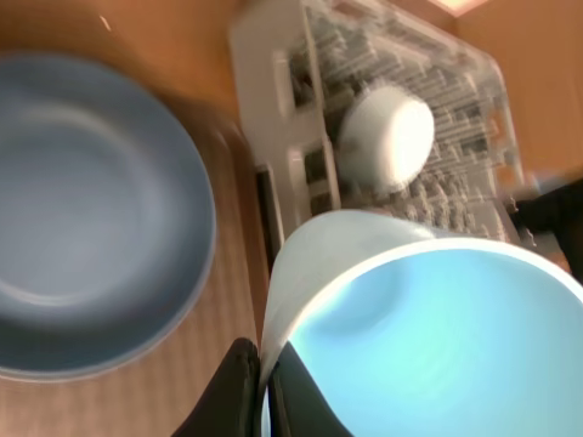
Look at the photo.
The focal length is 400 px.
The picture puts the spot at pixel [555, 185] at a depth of 0.21 m.
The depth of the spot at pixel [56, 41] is 0.29 m.
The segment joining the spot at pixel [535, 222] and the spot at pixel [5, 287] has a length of 0.31 m.
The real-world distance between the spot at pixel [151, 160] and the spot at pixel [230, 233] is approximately 0.10 m.
